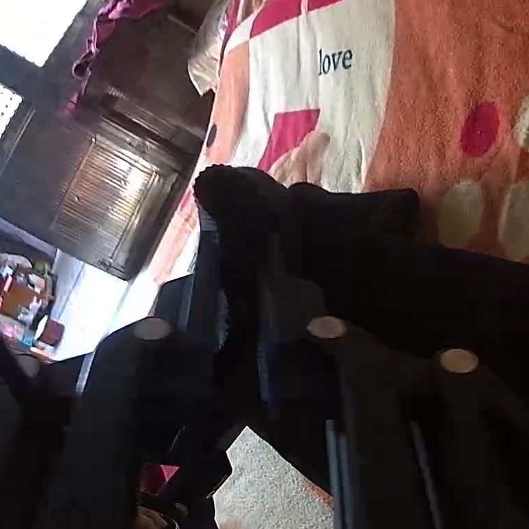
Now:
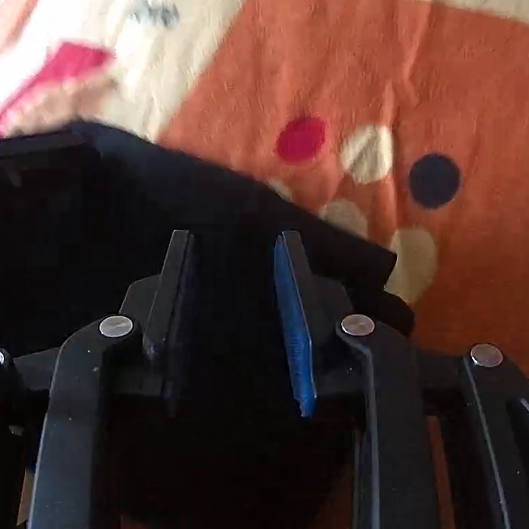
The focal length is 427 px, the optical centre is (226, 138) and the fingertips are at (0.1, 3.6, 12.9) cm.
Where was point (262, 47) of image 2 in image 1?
[425, 53]
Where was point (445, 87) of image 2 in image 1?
out of view
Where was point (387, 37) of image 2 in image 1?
out of view
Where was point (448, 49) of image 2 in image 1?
out of view
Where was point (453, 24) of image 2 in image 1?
out of view
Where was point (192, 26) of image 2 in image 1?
[366, 59]
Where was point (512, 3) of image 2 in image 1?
out of view
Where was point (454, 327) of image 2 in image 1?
out of view
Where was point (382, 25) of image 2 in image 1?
out of view
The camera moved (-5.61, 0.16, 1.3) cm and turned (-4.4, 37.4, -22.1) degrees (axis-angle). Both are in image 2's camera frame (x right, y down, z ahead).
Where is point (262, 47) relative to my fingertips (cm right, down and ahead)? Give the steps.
Match in image 1: (425, 53)
Lens distortion: too large to triangulate
Depth: about 28.0 cm
Right of the camera = (x - centre x) * depth / focal length = (262 - 226) * 28.0 / 427 = 2.4 cm
Down from the camera = (y - centre y) * depth / focal length = (47 - 138) * 28.0 / 427 = -6.0 cm
Offset = (right, down, depth) - fingertips = (2.4, -6.0, 28.0) - (0.1, 3.6, 12.9) = (2.3, -9.6, 15.1) cm
Would closing now pinch that exact spot? no
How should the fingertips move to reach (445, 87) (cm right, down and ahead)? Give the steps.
Match in image 1: out of view, so can't triangulate
Depth: about 22.2 cm
Right of the camera: about 12.6 cm
Down from the camera: about -2.9 cm
Offset = (right, down, depth) - fingertips = (12.6, -2.9, 22.2) - (0.1, 3.6, 12.9) = (12.5, -6.5, 9.3) cm
Would closing now pinch that exact spot? no
